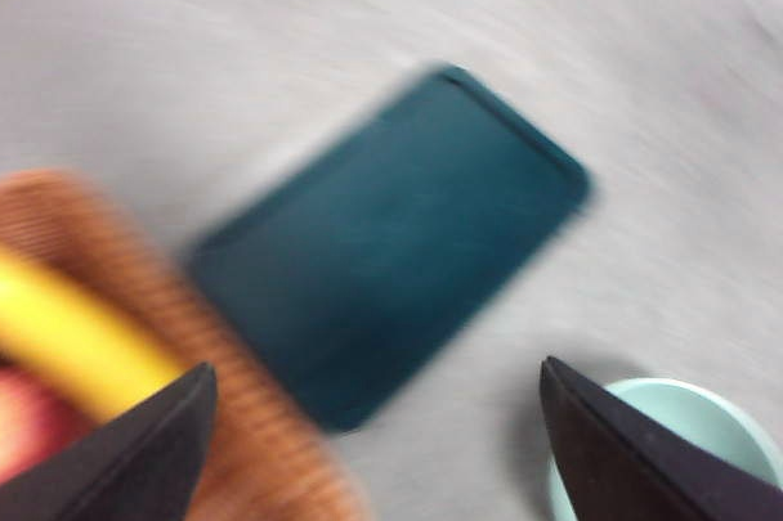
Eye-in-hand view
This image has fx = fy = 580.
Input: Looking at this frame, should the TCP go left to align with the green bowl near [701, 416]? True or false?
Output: False.
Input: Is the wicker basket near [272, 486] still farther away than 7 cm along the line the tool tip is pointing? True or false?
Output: True.
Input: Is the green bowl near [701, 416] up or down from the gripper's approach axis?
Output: Move down.
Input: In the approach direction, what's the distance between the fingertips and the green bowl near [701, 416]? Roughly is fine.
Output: Around 19 cm forward.
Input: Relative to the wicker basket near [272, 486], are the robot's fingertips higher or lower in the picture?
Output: In the picture, the robot's fingertips appear higher than the wicker basket near [272, 486].
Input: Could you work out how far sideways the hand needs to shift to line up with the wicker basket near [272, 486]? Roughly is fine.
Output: It comes to 6 cm left.
